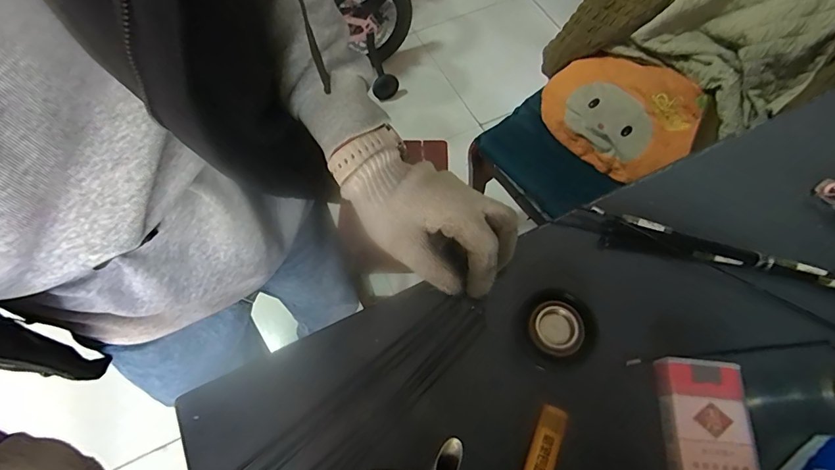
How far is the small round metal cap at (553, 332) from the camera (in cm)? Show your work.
Edge pixels: (557, 300), (557, 357)
Real size: about 4.6 cm
Size in the image = 357 - 300 = 57 px
Focal length: about 420 px
Distance from the camera = focal length * real size / size in the image = 420 * 4.6 / 57 = 33.9 cm
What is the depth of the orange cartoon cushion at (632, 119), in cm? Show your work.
Edge pixels: (540, 110), (704, 110)
Real size: about 38.0 cm
Size in the image = 704 - 540 = 164 px
Distance from the camera = focal length * real size / size in the image = 420 * 38.0 / 164 = 97.3 cm
